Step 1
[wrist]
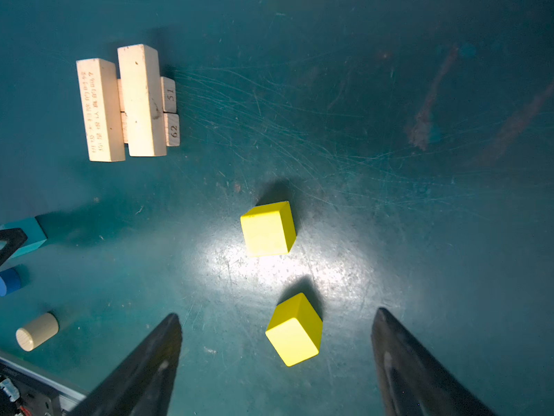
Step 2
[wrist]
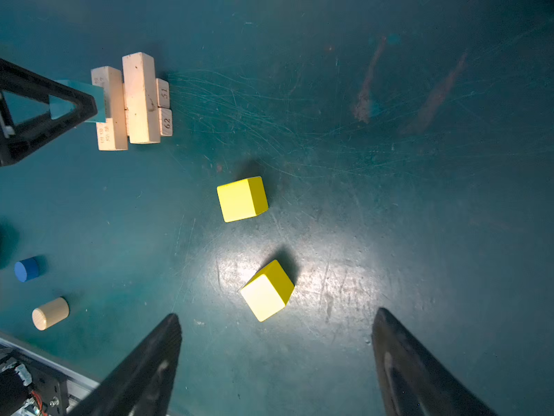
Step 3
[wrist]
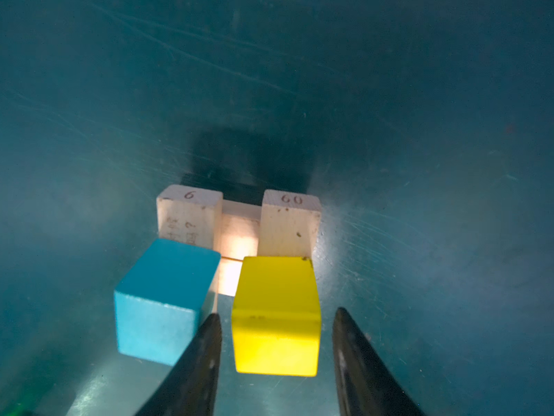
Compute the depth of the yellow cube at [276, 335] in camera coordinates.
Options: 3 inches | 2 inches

3 inches

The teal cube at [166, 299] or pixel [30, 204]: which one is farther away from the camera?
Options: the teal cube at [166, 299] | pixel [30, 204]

pixel [30, 204]

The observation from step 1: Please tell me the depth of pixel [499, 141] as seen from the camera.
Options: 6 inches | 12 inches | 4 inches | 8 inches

6 inches

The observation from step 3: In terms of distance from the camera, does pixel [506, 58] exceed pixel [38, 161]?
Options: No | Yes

No

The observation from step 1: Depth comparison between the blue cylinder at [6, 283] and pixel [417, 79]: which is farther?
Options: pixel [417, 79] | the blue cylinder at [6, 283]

the blue cylinder at [6, 283]

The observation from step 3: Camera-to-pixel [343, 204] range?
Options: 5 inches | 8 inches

5 inches

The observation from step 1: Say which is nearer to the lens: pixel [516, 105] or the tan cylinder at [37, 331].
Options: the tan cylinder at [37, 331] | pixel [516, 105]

pixel [516, 105]

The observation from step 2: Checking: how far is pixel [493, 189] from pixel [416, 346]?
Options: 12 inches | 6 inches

6 inches

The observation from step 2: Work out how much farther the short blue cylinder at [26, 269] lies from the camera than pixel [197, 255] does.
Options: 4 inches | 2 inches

4 inches

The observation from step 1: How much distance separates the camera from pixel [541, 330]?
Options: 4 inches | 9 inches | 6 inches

6 inches

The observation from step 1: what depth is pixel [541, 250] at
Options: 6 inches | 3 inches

6 inches

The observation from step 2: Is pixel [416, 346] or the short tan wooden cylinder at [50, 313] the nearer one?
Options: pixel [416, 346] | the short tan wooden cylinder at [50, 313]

pixel [416, 346]

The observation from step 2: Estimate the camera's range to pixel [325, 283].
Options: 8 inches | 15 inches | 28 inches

8 inches

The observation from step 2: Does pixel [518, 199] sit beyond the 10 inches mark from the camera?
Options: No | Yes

No

